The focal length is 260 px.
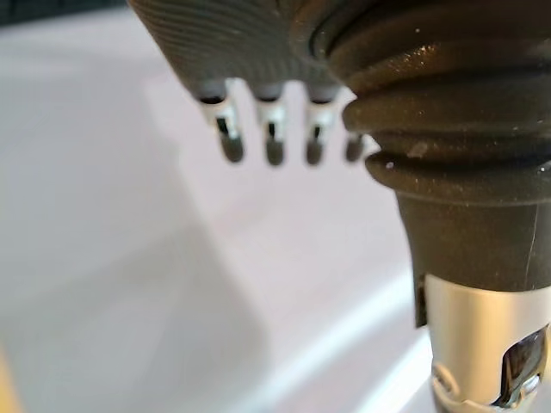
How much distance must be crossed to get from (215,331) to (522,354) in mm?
562

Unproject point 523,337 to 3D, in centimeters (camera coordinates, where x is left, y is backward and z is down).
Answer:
(-13.6, -14.8, 7.0)

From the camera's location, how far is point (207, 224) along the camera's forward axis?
26.08 inches

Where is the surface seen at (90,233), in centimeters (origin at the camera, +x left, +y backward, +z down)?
(42.1, -57.1, 4.2)

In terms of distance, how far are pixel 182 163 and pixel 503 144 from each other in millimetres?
691

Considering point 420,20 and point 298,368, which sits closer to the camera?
point 420,20

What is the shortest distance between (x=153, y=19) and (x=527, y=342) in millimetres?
278

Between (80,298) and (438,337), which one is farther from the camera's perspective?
(80,298)

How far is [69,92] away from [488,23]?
85.9cm

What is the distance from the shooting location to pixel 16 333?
476mm

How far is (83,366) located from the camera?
49.5 centimetres

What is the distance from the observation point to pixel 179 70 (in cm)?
17.8

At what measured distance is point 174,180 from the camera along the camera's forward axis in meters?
0.670

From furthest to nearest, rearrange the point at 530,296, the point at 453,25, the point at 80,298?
the point at 80,298 → the point at 530,296 → the point at 453,25

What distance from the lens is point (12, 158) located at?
563mm

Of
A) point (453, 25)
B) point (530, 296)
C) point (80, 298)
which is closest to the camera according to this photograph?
point (453, 25)

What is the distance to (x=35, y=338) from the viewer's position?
0.484 metres

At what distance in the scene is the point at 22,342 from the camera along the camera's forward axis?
0.475 meters

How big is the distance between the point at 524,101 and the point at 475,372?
0.157 meters

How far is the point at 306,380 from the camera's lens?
2.076ft

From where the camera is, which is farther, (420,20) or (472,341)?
(472,341)

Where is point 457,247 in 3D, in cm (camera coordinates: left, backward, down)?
(-9.3, -14.0, 1.8)

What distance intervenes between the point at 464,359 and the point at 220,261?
21.89 inches
